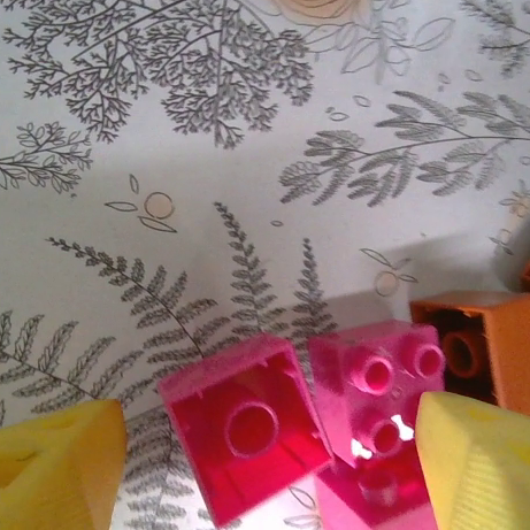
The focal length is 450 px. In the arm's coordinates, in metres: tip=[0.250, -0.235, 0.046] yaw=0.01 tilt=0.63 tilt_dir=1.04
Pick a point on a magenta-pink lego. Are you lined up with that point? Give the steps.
Magenta-pink lego: at (239, 406)
Where the gripper would land if lowered vertically: (255, 407)
Error right in the image ≈ -0.004 m
Error up in the image ≈ 0.000 m
Image right, in the arm's axes = (cos(yaw), sin(yaw)) = (cos(0.01), sin(0.01)) = (1.000, 0.010)
Image up, in the arm's axes = (-sin(yaw), cos(yaw)) = (-0.010, 1.000)
Move = error right × image right + error up × image up = -0.004 × (1.000, 0.010) + 0.000 × (-0.010, 1.000) = (-0.004, 0.000) m
New position = tip + move = (0.250, -0.235) + (-0.004, 0.000) = (0.246, -0.235) m
Length of the move = √((-0.004)² + 0.000²) = 0.004 m
Lined up (within 0.02 m)? 0.004 < 0.02, so yes
